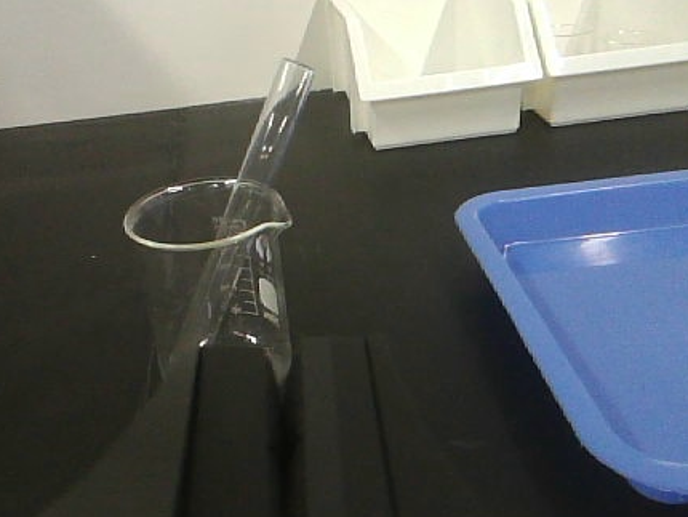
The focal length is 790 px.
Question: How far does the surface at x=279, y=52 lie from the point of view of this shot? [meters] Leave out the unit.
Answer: 0.85

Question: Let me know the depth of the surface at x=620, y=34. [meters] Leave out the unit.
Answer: 0.82

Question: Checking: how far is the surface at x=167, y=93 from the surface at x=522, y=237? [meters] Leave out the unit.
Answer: 0.49

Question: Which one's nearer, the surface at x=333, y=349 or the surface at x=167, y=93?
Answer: surface at x=333, y=349

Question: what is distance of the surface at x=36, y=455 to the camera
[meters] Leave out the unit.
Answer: 0.38

